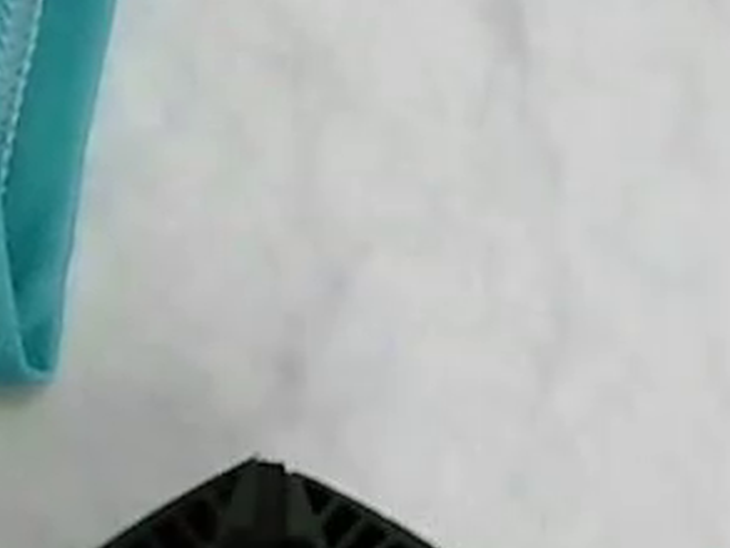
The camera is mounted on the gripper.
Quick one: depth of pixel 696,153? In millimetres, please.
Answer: Depth: 150 millimetres.
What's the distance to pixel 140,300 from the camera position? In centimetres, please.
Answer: Estimated at 15.0 centimetres.
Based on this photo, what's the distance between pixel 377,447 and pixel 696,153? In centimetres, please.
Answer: approx 5.7 centimetres
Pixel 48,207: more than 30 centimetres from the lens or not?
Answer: No.
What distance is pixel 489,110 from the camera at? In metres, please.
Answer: About 0.152 metres from the camera.
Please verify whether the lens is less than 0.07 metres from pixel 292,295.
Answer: No.
